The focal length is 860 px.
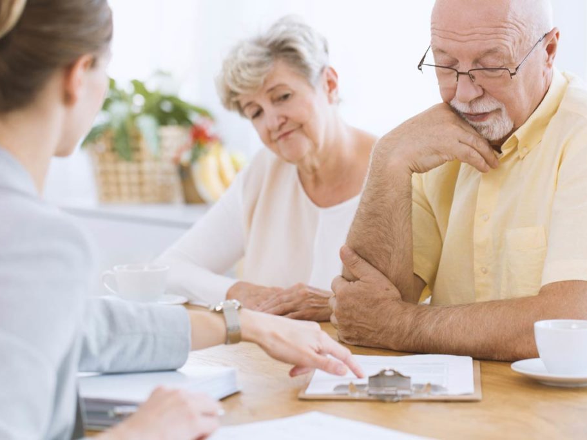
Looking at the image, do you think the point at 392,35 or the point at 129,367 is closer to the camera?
the point at 129,367

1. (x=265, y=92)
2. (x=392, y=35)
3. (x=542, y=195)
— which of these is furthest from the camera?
(x=392, y=35)

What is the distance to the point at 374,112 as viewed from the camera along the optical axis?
302cm

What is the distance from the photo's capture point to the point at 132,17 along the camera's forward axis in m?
4.42

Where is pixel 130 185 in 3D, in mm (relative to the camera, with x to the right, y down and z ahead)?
(-757, -162, 3993)

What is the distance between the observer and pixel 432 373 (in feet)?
4.16

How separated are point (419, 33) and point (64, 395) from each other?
2.19 metres

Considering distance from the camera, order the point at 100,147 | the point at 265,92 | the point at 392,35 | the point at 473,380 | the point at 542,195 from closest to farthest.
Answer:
the point at 473,380 → the point at 542,195 → the point at 265,92 → the point at 392,35 → the point at 100,147

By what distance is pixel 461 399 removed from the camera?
3.72ft

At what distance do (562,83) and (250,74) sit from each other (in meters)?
0.88

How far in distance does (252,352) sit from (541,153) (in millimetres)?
651

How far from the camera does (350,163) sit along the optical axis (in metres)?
2.40

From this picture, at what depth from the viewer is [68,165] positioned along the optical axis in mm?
4724

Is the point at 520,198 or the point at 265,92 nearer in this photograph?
the point at 520,198

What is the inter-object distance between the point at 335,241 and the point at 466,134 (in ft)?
2.33

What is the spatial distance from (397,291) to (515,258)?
0.77 feet

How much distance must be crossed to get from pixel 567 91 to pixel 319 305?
0.67 m

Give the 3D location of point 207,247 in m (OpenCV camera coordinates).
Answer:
(-0.24, 0.08, 2.44)

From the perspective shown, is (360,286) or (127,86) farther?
(127,86)

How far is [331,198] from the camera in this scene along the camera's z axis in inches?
94.1

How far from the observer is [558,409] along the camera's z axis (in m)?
1.11

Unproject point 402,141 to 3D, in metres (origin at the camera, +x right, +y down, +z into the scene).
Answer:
(0.22, -0.16, 1.74)

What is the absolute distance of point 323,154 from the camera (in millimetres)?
2388
